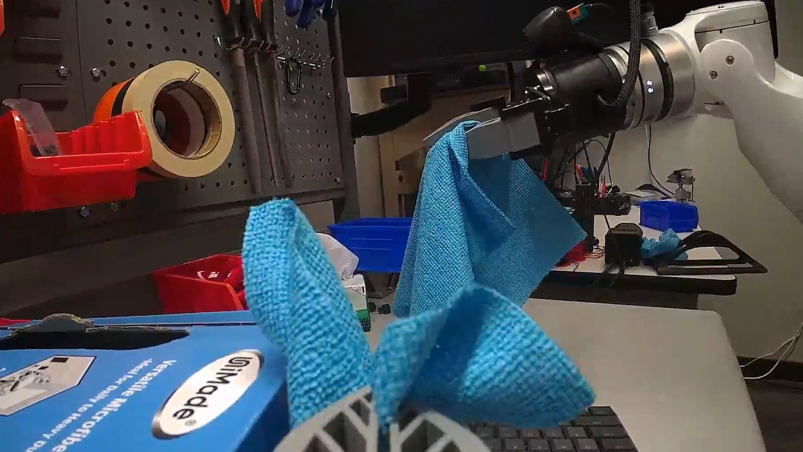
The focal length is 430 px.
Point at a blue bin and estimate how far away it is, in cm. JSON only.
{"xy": [658, 213], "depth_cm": 129.6}
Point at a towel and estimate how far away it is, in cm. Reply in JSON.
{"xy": [487, 226], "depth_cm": 34.5}
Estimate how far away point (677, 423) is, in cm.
37.9
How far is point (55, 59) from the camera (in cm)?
39.4
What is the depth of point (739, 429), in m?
0.354
